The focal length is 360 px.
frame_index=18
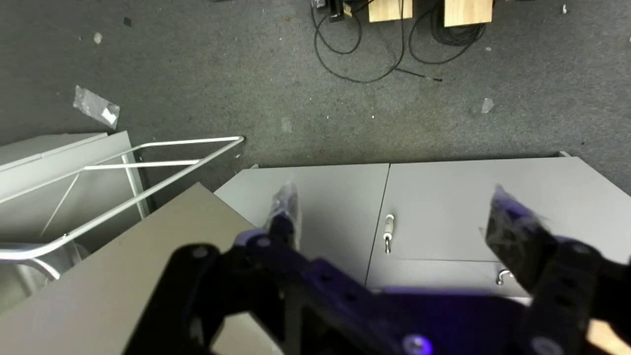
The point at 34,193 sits 143 cm from the camera.
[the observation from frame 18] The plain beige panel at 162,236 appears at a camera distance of 38 cm.
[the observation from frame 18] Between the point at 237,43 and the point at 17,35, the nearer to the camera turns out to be the point at 237,43.
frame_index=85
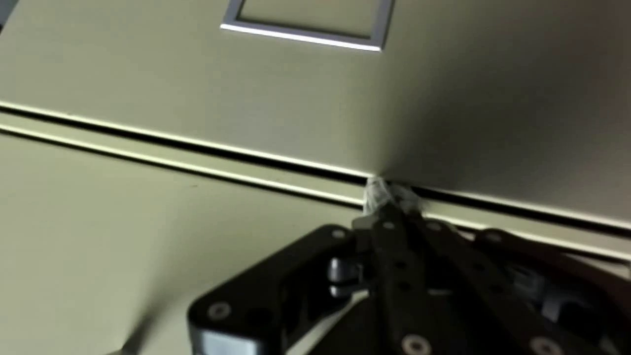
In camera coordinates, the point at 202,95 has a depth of 20 cm.
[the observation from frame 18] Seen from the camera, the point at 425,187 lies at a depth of 123 cm.
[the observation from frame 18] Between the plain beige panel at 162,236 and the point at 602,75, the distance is 157 cm.
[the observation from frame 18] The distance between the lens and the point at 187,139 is 188 cm.
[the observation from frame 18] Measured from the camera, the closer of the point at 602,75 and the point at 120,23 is the point at 602,75.
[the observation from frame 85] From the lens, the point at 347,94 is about 19 cm away.
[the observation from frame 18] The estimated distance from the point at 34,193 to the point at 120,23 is 90 cm.
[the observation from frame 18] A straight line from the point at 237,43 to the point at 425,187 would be 106 cm long.
